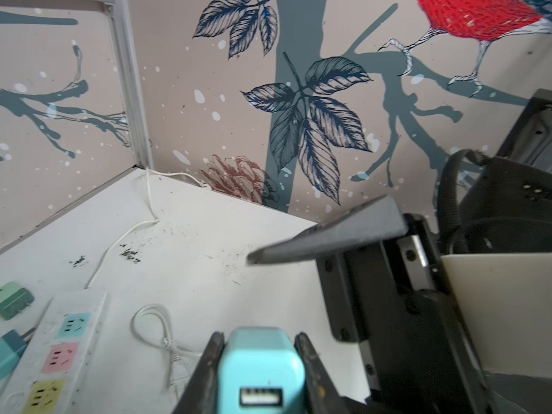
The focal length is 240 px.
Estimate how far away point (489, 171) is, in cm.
15.9
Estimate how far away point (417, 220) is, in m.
0.131
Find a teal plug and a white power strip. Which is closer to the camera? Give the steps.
Teal plug: pixel (261, 369), depth ≈ 6.8 cm
White power strip: pixel (51, 369), depth ≈ 30.8 cm
Compare the depths: 6.8 < 30.8
Closer: teal plug
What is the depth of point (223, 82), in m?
0.582
